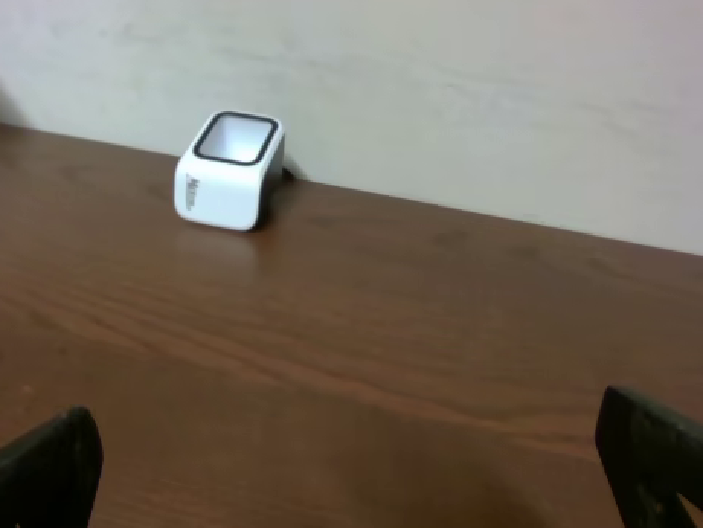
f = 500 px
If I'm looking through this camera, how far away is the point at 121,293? Its depth is about 386mm.
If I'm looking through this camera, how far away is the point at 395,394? Its depth is about 334mm.
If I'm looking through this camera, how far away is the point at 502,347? Its depth is about 390mm.
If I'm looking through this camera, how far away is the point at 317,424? Its depth is about 303mm.
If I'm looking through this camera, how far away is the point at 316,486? Its depth is about 269mm.
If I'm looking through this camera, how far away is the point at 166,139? Its depth is about 629mm.
